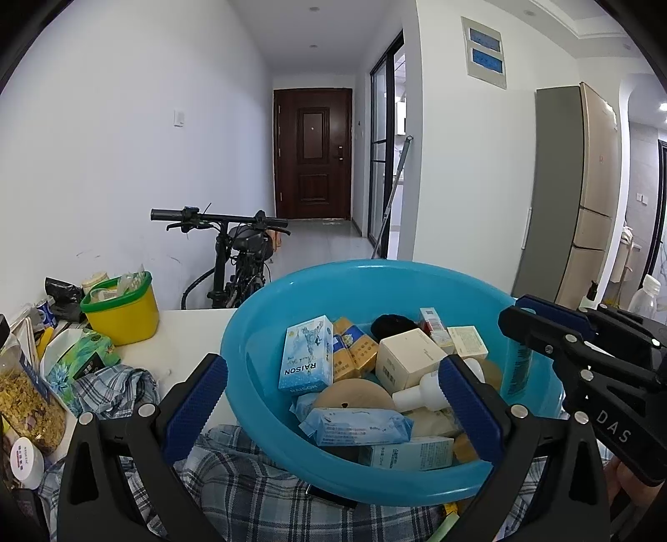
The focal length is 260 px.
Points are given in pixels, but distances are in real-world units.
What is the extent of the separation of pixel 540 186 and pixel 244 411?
6.473 feet

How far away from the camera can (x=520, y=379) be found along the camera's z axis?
0.124m

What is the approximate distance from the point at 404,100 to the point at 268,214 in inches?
87.99

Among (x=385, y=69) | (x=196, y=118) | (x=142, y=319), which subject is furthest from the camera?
(x=385, y=69)

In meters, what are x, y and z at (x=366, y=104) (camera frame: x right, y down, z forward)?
(0.403, -2.133, 2.542)

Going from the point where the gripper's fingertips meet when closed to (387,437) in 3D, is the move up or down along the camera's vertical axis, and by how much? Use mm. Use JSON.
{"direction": "down", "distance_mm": 77}

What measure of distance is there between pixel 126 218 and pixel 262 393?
33.14 inches

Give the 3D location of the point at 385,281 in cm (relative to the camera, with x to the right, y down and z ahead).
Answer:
(7.8, -0.1, 37.6)

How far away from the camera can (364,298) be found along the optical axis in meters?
0.373

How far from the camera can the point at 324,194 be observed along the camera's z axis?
378.6 cm

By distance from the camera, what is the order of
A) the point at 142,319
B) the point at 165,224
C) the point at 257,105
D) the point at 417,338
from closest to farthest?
the point at 417,338
the point at 142,319
the point at 165,224
the point at 257,105

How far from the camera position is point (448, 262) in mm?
1547

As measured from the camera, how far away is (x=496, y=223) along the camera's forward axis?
142.3 cm

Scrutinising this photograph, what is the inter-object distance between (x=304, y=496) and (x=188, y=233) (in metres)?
1.294

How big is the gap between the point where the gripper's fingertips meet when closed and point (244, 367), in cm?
9.9

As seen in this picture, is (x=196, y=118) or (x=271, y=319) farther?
(x=196, y=118)

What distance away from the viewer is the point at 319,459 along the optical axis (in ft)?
0.385

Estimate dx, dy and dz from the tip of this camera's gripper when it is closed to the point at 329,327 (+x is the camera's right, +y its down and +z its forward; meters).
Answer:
(-0.004, 0.019, 0.169)

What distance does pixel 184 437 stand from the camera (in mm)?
62

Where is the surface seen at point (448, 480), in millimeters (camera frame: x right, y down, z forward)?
(63, 108, 97)

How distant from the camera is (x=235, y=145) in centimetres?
175.3

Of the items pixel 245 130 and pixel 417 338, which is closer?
pixel 417 338

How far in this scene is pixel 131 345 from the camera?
1.056 ft

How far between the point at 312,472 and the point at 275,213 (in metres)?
4.025

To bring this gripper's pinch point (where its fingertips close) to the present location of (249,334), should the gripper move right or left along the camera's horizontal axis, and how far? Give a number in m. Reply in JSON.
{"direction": "left", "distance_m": 0.082}

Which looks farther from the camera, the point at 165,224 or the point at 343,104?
the point at 343,104

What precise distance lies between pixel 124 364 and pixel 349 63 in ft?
12.490
